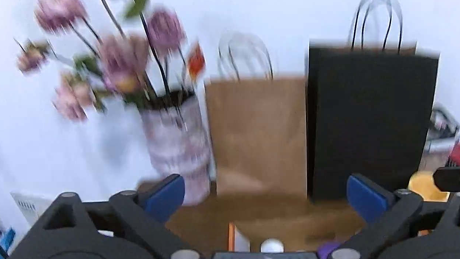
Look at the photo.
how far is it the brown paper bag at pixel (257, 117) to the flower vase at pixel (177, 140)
About 0.16 metres

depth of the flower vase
About 0.50 metres

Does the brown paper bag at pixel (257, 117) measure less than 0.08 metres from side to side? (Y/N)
N

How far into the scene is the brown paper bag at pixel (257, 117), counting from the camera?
About 0.55 metres

